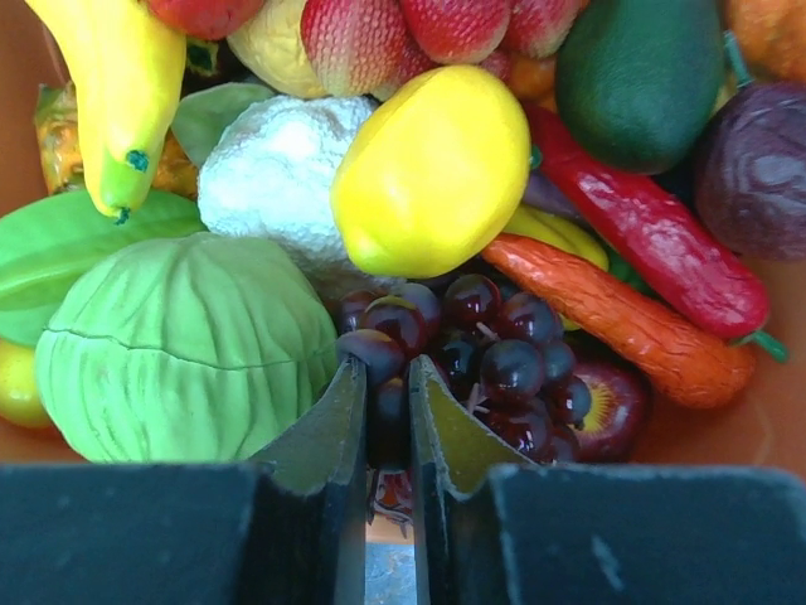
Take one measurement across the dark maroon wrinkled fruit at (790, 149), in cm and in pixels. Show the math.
Actual size ≈ 6.0 cm
Edges: (790, 83), (790, 260)
Size in the image = 260 - 83 = 177 px
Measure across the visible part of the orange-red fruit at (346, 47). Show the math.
Actual size ≈ 3.3 cm
Edges: (305, 47), (403, 47)
Size in the image = 403 - 305 = 98 px
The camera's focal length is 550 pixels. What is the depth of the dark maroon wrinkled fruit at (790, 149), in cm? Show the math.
Distance = focal length · actual size / size in the image = 550 · 6.0 / 177 = 18.6 cm
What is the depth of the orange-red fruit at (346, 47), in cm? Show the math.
Distance = focal length · actual size / size in the image = 550 · 3.3 / 98 = 18.5 cm
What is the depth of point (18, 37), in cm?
25.7
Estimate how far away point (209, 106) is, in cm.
22.2
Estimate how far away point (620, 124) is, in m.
0.184
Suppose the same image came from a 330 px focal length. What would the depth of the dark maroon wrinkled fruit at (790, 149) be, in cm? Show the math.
Distance = focal length · actual size / size in the image = 330 · 6.0 / 177 = 11.2 cm
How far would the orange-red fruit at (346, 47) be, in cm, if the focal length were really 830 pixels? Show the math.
Distance = focal length · actual size / size in the image = 830 · 3.3 / 98 = 27.9 cm
